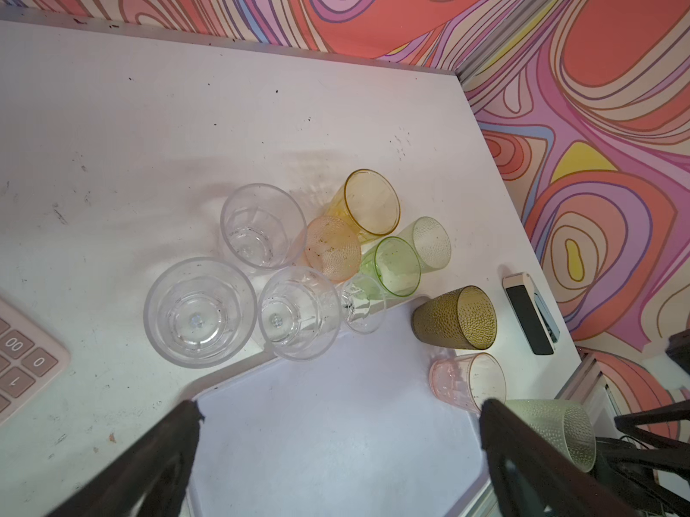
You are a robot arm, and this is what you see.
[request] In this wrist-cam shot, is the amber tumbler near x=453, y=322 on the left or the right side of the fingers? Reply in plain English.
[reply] Horizontally, the amber tumbler near x=453, y=322 is offset from the gripper to the right.
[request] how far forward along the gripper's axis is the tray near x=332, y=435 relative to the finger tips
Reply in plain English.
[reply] The along-axis distance from the fingertips to the tray near x=332, y=435 works out to 15.4 centimetres.
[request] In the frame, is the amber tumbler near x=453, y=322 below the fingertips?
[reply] No.
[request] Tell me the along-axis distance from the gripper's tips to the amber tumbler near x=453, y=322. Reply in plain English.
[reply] Looking down the gripper's axis, the fingertips are behind the amber tumbler near x=453, y=322 by 22.6 centimetres.
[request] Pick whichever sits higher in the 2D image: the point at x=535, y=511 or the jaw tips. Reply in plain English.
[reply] The jaw tips are higher in the 2D image.
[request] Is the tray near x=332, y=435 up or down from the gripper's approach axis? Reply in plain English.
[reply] In the gripper frame, pointing straight at the tray near x=332, y=435 requires the gripper to move down.
